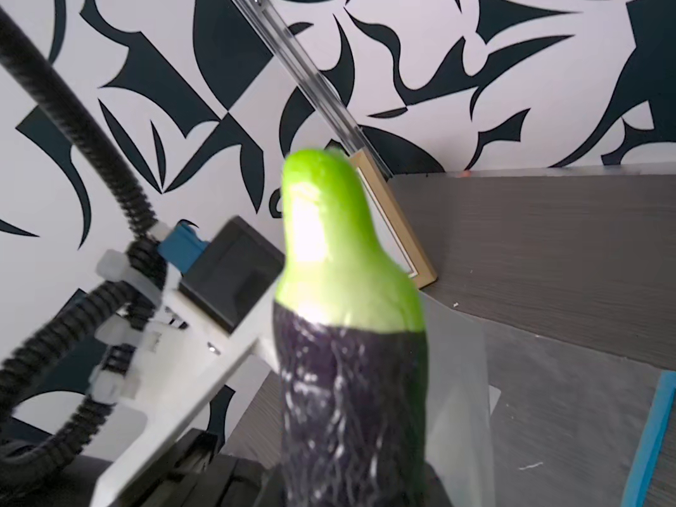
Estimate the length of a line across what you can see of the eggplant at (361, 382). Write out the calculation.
Actual size ≈ 2.4 cm
Opposite edges: (282, 387), (427, 379)
Size in pixels = sqrt((427 - 282)^2 + (387 - 379)^2) = 145 px
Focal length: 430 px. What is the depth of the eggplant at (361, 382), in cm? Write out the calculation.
Distance from the camera = focal length * actual size / size in pixels = 430 * 2.4 / 145 = 7.1 cm
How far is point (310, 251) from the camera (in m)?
0.074
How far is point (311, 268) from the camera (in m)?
0.073
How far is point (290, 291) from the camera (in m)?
0.073
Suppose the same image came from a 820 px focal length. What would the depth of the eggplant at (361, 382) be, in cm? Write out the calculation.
Distance from the camera = focal length * actual size / size in pixels = 820 * 2.4 / 145 = 13.6 cm
